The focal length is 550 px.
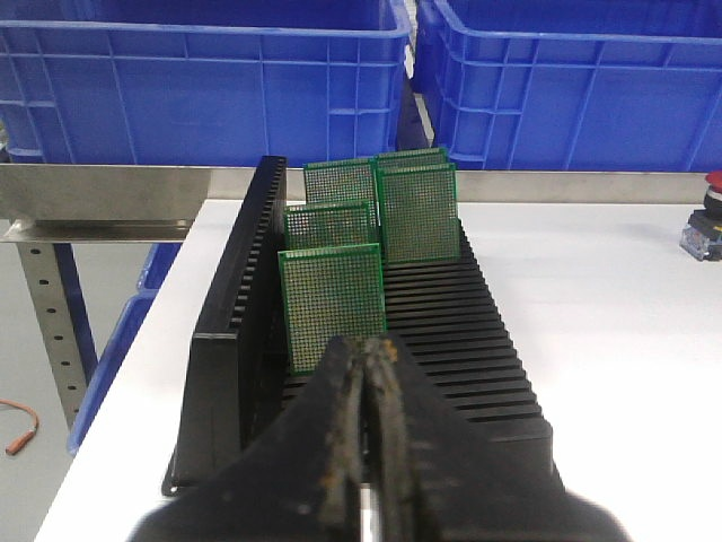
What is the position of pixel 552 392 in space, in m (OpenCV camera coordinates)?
(0.123, 0.095, 0.361)

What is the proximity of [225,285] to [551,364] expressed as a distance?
0.235 meters

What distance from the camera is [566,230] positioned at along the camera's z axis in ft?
1.858

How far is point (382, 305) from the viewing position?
1.077ft

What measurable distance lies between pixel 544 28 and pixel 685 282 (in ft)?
1.607

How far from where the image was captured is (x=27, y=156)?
58.4 centimetres

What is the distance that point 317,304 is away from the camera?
0.328m

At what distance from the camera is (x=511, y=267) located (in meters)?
0.501

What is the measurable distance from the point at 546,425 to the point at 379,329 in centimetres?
10.5

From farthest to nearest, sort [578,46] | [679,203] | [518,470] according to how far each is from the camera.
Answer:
[679,203] → [578,46] → [518,470]

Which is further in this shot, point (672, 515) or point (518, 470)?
point (672, 515)

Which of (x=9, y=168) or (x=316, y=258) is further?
(x=9, y=168)

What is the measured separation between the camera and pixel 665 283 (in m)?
0.482

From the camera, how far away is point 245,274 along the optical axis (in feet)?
0.957

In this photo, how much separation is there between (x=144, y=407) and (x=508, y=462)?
0.317m

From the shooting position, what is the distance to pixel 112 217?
0.619 m

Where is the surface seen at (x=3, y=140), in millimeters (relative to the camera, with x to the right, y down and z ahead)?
(-393, -116, 613)

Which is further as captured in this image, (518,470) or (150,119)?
(150,119)

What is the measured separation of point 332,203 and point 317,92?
0.211 meters

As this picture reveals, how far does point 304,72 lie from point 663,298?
38.1 centimetres

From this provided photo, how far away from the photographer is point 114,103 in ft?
1.812

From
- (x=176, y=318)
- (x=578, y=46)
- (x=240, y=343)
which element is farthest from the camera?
(x=578, y=46)

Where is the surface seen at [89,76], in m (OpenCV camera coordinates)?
(-0.261, -0.162, 0.534)
